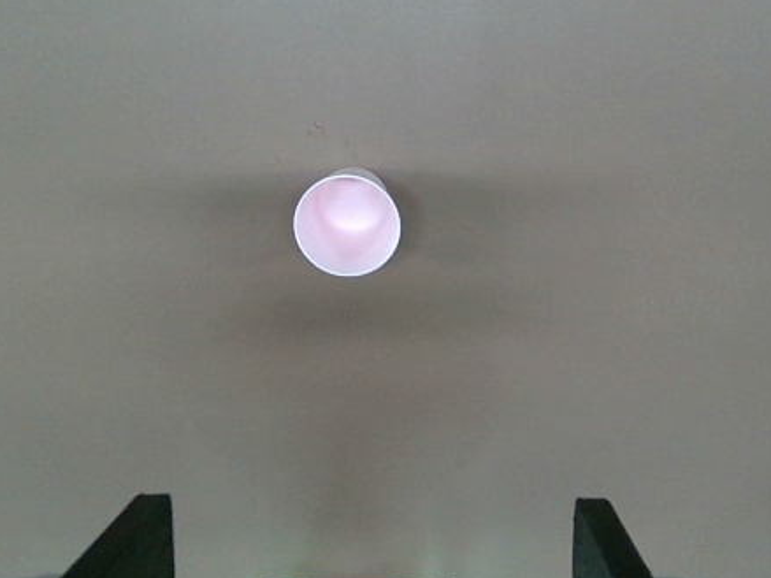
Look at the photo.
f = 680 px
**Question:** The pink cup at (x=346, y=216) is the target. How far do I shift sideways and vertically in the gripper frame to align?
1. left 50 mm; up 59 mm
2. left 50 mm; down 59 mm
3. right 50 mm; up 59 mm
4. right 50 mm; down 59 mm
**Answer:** 1

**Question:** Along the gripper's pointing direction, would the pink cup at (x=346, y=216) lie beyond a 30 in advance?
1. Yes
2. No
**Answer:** 2

